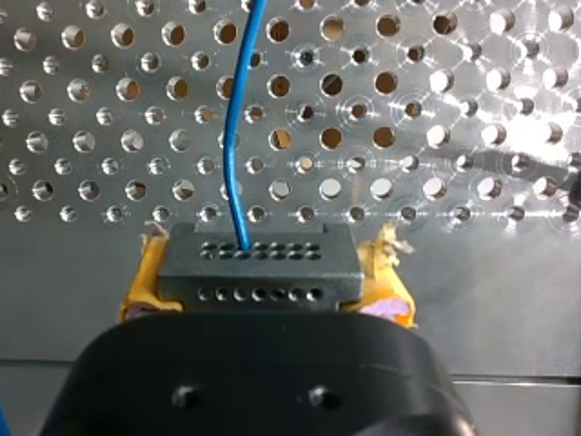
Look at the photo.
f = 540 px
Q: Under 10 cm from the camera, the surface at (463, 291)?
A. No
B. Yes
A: A.
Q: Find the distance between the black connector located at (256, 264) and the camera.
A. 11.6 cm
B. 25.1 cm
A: A.
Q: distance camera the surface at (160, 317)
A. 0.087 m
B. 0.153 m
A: A.
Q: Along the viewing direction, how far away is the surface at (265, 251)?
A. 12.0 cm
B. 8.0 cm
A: A.
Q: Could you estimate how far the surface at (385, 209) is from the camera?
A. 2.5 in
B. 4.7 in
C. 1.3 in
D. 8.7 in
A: D.
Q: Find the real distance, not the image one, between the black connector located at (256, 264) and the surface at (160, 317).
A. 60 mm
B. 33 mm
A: B.
